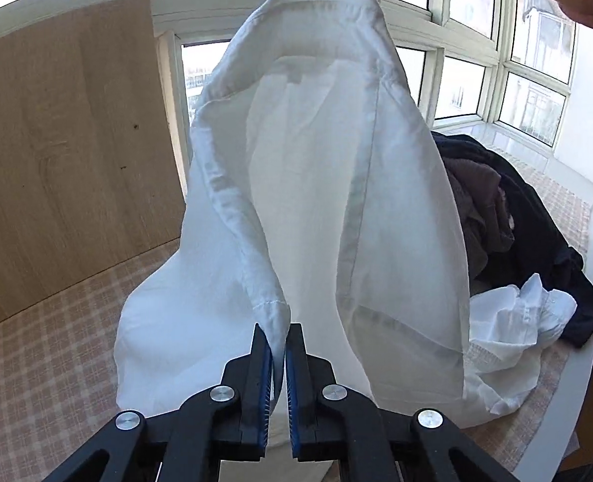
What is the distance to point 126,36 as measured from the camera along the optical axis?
313mm

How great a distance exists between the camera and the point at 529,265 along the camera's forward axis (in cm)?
38.7

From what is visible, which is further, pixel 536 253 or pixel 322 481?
pixel 536 253

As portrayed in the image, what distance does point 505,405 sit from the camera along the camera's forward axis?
0.25 meters

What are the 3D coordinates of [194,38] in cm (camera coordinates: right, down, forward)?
(-17.3, -35.8, 43.2)

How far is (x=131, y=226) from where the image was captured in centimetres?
44.7

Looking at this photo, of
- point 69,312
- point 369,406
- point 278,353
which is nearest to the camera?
point 369,406

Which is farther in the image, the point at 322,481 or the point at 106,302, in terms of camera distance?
the point at 106,302

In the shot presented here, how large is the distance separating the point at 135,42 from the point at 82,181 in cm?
21.8

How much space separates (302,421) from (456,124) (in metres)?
1.44

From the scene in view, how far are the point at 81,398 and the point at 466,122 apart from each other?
1642mm

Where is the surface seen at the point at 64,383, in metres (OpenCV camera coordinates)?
(-0.287, 0.177, 0.270)

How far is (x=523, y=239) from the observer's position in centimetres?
39.2

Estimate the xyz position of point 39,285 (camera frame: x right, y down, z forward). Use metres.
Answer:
(-0.415, 0.069, 0.364)

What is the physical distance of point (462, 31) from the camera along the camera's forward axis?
0.85 metres

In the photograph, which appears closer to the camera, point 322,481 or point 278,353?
point 278,353

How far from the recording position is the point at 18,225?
0.31 m

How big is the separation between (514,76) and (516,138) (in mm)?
350

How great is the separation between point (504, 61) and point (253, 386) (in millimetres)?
1813

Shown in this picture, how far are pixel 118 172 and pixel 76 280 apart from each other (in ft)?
0.63

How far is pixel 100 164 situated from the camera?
1.224ft

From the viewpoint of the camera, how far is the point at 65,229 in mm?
370

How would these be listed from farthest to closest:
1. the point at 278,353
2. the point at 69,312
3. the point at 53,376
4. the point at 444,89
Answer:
the point at 444,89
the point at 69,312
the point at 53,376
the point at 278,353
